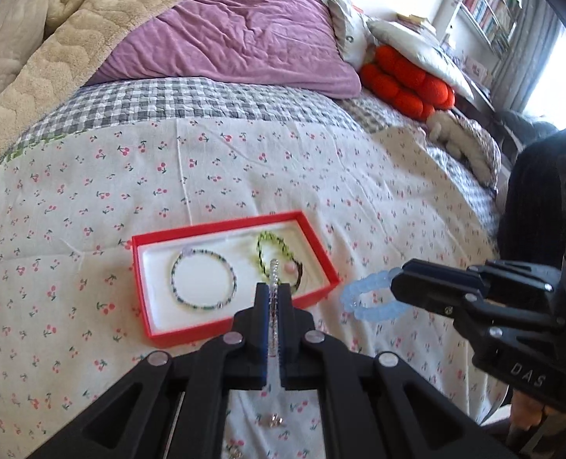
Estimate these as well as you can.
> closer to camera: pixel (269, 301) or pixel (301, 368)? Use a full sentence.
When pixel (269, 301) and pixel (301, 368) are compared by distance to the camera, the closer is pixel (301, 368).
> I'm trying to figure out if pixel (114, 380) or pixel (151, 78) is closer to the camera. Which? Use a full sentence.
Of the two, pixel (114, 380) and pixel (151, 78), the one nearest the camera is pixel (114, 380).
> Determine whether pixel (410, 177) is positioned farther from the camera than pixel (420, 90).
No.
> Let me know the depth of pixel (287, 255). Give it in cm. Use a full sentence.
The distance between the lens and pixel (287, 255) is 24.4 cm.
